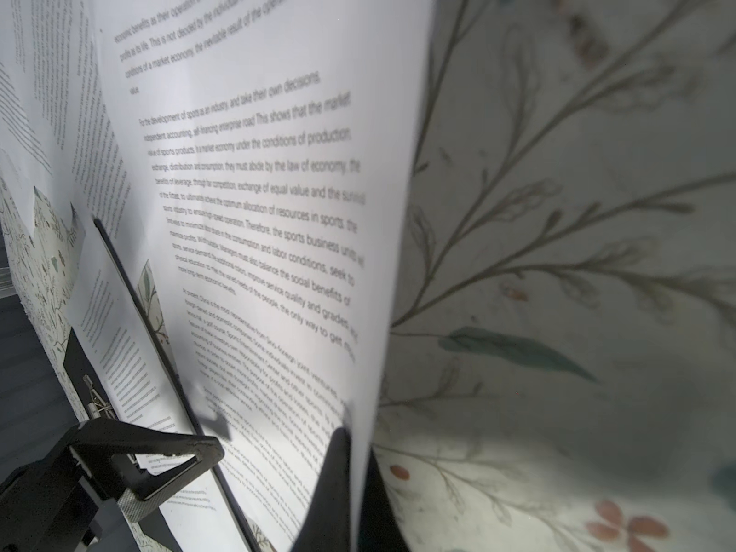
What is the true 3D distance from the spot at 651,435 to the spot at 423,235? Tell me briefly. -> Close to 6.2 centimeters.
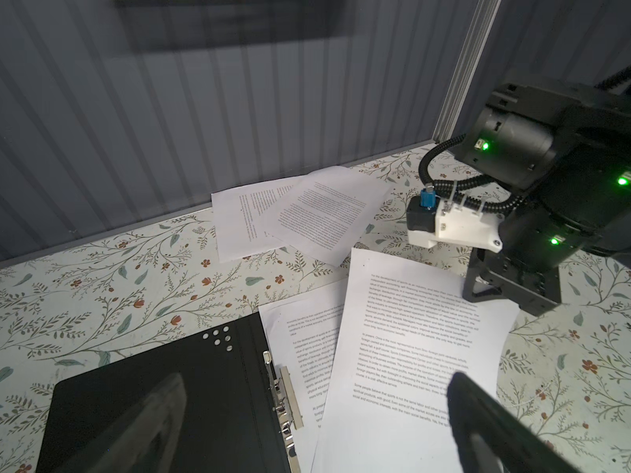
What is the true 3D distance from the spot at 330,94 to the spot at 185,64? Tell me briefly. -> Close to 30.3 centimeters.
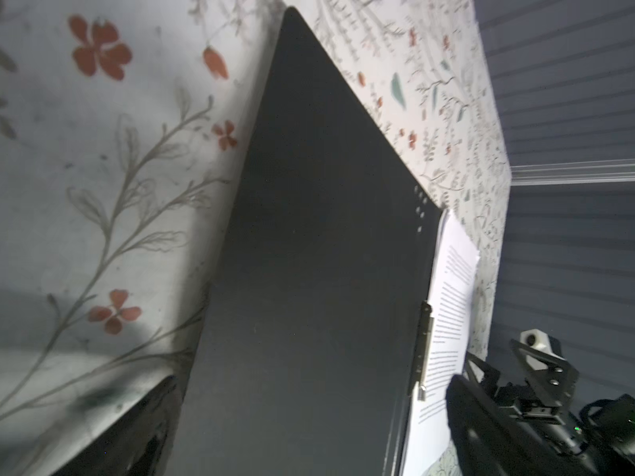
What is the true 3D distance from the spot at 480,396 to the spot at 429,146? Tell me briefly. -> Close to 25.4 centimeters.
